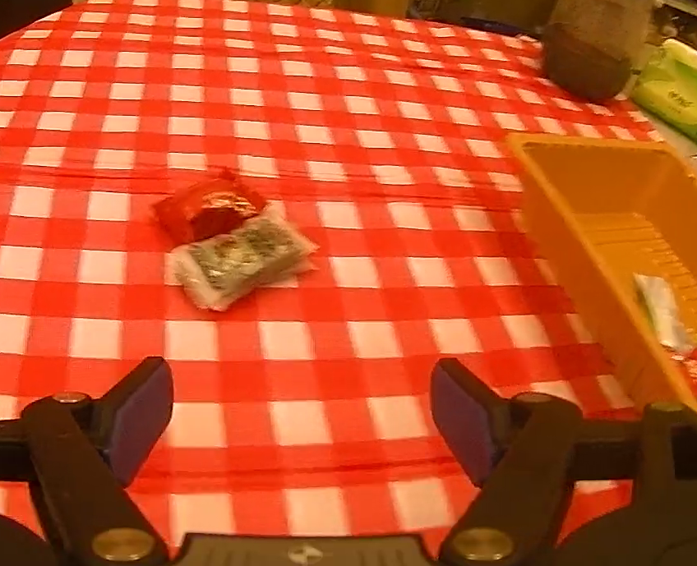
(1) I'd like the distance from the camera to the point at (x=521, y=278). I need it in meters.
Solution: I'd estimate 0.440 meters.
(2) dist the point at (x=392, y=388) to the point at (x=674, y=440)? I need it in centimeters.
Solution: Somewhere around 26.5 centimeters.
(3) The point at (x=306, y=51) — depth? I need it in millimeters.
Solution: The point at (x=306, y=51) sits about 611 millimeters away.
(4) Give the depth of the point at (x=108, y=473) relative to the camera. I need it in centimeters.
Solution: Maybe 7.6 centimeters.
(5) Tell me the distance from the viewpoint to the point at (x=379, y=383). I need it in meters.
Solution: I'd estimate 0.349 meters.
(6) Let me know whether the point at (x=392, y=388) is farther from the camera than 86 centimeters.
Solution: No
